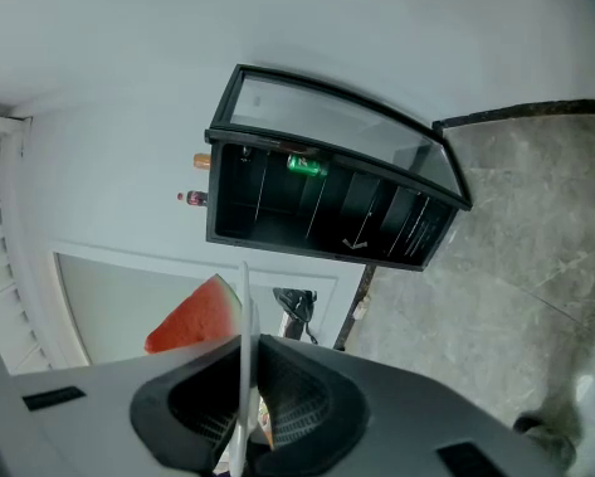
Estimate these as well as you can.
Operator: Of the spot at pixel (266, 136) and the watermelon @ (196, 317), which one is farther from the camera?
Robot: the spot at pixel (266, 136)
Operator: Are the camera and the spot at pixel (375, 314) separated by more than 2 m? True or false?
Robot: false
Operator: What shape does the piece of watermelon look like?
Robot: It looks like a triangular wedge.
Operator: How far is the spot at pixel (405, 178) from me, looking through this camera?
Robot: 0.512 m
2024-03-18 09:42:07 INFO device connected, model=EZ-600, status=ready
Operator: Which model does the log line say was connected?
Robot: The log line gives the model as EZ-600.
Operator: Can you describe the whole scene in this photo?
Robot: A gripper with dark, ribbed fingers holds a thin white object seen edge-on, with a piece of watermelon beside it. Beyond it, a black mini fridge with its glass door open appears tilted sideways, with a green can inside and bottles on top. The walls are white and the floor is grey with a marbled look.
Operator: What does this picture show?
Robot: It shows a gripper's view of a room with a slice of watermelon close by and an open black mini fridge against a white wall.
